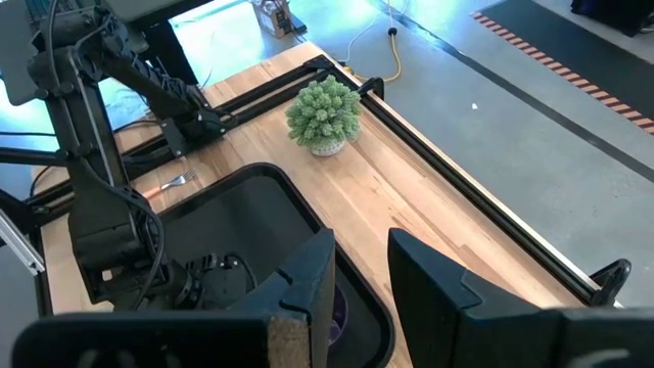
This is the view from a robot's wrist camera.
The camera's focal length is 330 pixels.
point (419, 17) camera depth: 8.2 feet.
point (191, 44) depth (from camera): 8.3 feet.
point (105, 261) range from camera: 1.1 feet.
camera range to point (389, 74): 7.0 feet.
